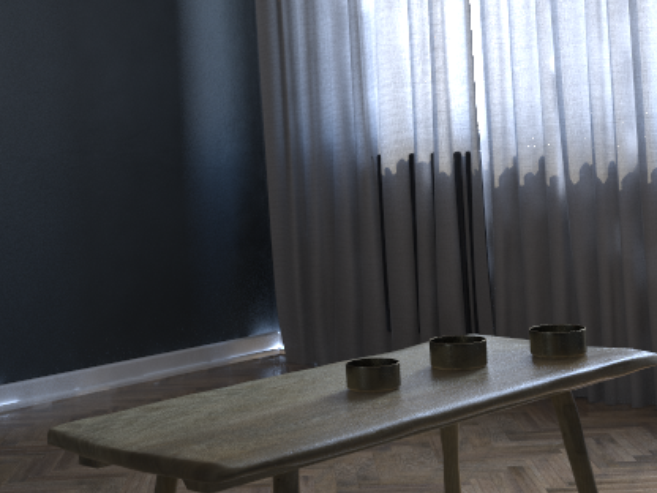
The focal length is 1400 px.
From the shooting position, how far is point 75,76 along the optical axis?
4668 mm

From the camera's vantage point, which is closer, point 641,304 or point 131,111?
point 641,304

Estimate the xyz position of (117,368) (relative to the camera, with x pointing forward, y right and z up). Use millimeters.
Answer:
(4798, -725, -421)

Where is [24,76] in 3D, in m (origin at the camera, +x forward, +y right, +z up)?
(4.52, -1.00, 0.56)

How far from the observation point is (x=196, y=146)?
5077 millimetres

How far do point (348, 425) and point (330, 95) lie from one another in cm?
348

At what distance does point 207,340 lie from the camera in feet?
16.9

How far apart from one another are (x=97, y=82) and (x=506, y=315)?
157 centimetres

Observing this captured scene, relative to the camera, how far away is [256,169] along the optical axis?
209 inches

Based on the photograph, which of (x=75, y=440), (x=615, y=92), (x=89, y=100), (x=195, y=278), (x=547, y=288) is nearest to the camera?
(x=75, y=440)

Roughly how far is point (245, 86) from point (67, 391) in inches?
53.7

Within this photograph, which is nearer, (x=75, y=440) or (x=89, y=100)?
(x=75, y=440)

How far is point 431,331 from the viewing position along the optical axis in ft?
15.2

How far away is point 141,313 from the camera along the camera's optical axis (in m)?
4.90

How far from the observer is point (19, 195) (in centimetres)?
452

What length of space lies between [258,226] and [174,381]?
0.76 meters

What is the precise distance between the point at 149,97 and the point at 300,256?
0.79 m

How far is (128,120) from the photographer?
4.84 metres

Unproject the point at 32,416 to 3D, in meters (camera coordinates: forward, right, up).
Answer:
(4.35, -0.93, -0.53)

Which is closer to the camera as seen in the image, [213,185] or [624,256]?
[624,256]

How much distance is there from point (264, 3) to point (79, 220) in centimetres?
104

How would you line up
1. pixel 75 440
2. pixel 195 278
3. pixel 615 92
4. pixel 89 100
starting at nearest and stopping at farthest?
1. pixel 75 440
2. pixel 615 92
3. pixel 89 100
4. pixel 195 278

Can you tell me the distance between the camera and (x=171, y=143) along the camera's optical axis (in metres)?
4.99
